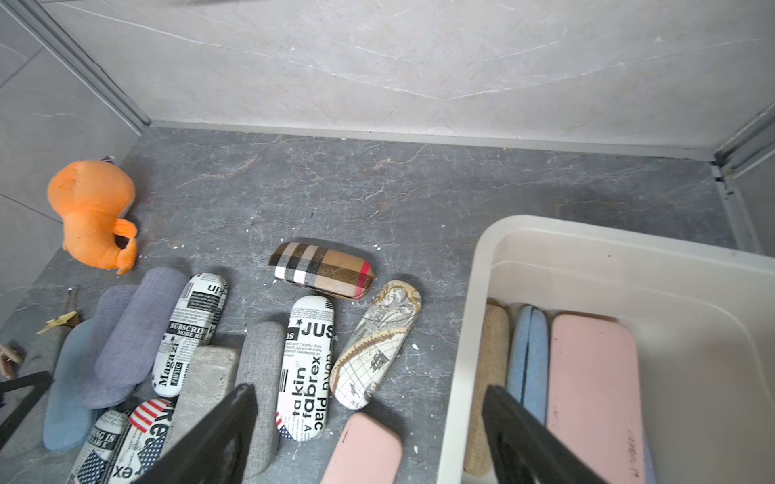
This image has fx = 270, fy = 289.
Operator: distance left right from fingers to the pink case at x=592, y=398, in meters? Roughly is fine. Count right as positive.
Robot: 0.20
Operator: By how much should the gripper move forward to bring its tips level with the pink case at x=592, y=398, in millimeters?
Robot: 105
